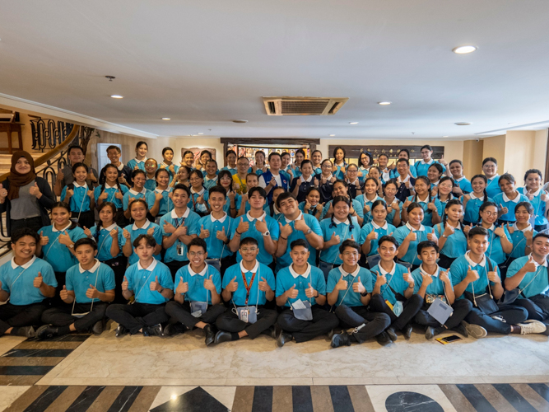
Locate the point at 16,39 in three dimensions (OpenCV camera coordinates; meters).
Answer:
(-1.86, -1.20, 2.62)

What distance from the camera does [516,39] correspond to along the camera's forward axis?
2.40 metres

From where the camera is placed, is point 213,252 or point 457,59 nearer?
point 457,59

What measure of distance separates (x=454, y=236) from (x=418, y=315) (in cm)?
106

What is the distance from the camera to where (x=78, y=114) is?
245 inches

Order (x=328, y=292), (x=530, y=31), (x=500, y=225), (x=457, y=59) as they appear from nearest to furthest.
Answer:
1. (x=530, y=31)
2. (x=457, y=59)
3. (x=328, y=292)
4. (x=500, y=225)

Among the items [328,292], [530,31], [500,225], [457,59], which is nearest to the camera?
[530,31]

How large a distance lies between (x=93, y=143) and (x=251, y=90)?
5.57 meters

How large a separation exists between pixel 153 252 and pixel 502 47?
3.62 metres

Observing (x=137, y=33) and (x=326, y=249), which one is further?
(x=326, y=249)

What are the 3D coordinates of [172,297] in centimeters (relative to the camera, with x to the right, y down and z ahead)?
(-106, 95, 371)

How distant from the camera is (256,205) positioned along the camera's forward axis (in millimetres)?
3827

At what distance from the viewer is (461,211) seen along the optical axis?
389 cm

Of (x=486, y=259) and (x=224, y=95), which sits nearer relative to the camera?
(x=486, y=259)

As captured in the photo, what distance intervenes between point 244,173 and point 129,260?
204cm

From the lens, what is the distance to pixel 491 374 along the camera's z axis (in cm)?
277

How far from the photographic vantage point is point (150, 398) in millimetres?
2568

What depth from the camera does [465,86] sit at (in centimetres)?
383

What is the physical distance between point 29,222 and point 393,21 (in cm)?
447

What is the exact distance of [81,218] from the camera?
458cm

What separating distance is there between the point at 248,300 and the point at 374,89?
2754mm

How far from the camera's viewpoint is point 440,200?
4478 mm

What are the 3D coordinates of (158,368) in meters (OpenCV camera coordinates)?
(-0.95, 1.34, 2.95)
